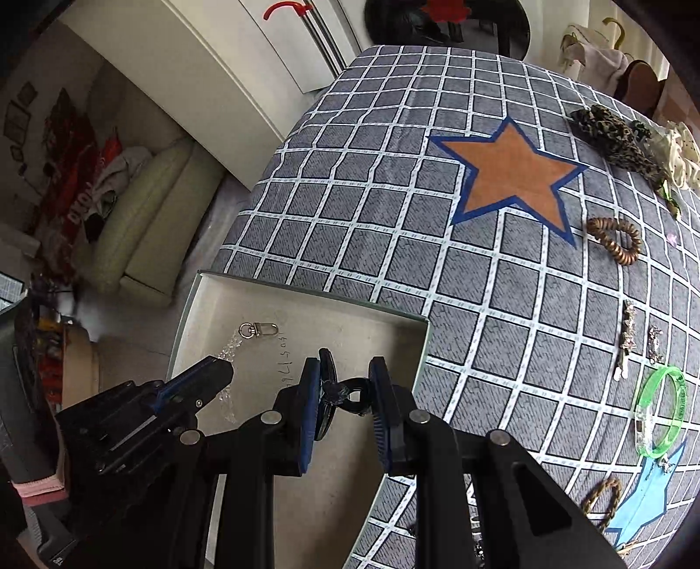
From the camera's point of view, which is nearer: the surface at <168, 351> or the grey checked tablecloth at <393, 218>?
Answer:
grey checked tablecloth at <393, 218>
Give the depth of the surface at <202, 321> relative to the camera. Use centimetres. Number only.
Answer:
24.3
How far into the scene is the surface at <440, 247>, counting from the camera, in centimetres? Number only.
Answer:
19.0
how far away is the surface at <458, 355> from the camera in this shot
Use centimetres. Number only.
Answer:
16.5
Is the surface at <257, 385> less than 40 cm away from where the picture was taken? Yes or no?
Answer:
Yes.
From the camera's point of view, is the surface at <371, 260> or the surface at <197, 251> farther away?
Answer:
surface at <197, 251>
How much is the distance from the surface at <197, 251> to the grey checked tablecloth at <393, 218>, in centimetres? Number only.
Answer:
118.6
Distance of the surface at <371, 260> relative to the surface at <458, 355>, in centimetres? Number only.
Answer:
9.6
